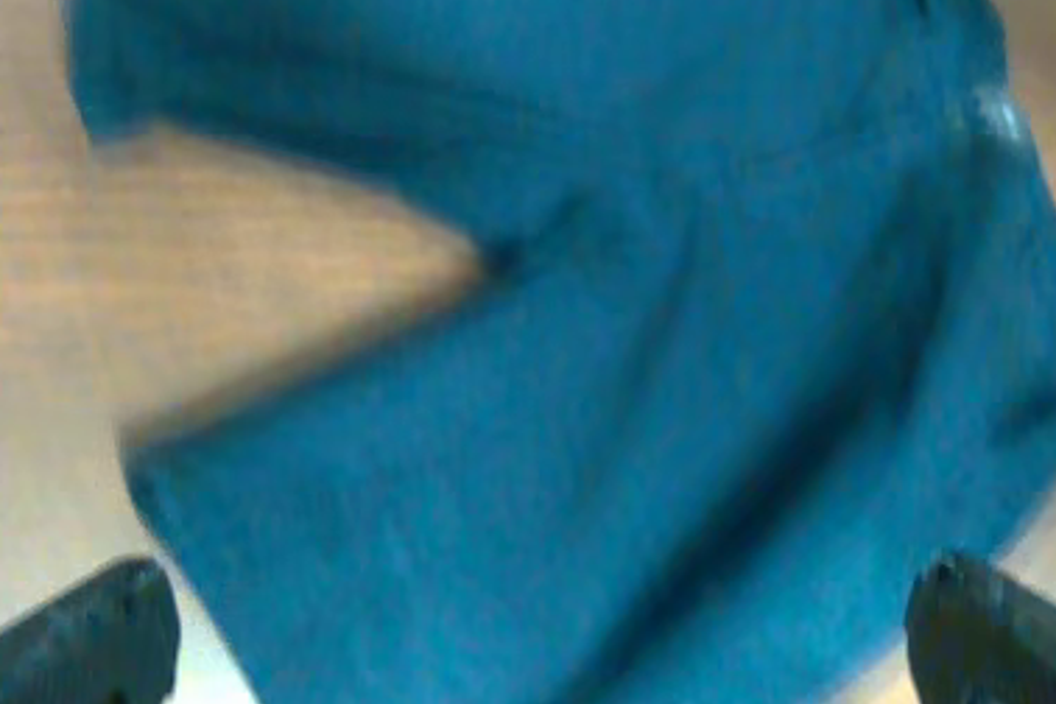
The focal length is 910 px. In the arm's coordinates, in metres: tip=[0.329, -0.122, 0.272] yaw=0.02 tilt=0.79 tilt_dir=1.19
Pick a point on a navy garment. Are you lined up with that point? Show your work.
Navy garment: at (585, 1)
Going straight down, the gripper lands at: (276, 538)
Offset right in the picture ≈ 0.127 m
Offset up in the picture ≈ 0.258 m
Picture right, in the arm's axes = (cos(yaw), sin(yaw)) = (cos(0.02), sin(0.02)) = (1.000, 0.020)
Picture up, in the arm's axes = (-sin(yaw), cos(yaw)) = (-0.020, 1.000)
Move = offset right × picture right + offset up × picture up = 0.127 × (1.000, 0.020) + 0.258 × (-0.020, 1.000) = (0.122, 0.261) m
New position = tip + move = (0.329, -0.122) + (0.122, 0.261) = (0.451, 0.139) m
Distance to move = √(0.122² + 0.261²) = 0.288 m
Lined up (within 0.02 m)? 0.288 ≥ 0.02, so no
